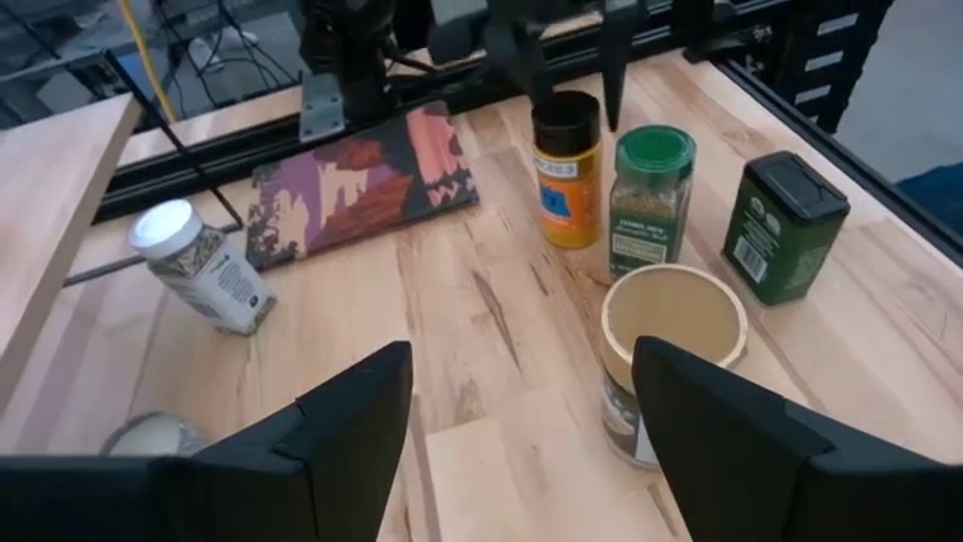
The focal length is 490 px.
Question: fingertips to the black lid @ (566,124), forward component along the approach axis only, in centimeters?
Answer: 22.0cm.

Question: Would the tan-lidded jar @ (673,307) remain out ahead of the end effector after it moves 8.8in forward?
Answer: No.

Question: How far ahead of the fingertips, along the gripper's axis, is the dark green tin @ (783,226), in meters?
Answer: 0.174m.

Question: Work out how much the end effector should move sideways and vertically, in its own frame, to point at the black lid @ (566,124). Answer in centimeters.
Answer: Right 3.9cm, up 4.1cm.

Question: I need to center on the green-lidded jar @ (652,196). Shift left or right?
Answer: Right.

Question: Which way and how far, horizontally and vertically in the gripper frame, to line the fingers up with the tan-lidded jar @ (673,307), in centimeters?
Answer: Right 7.2cm, down 3.1cm.

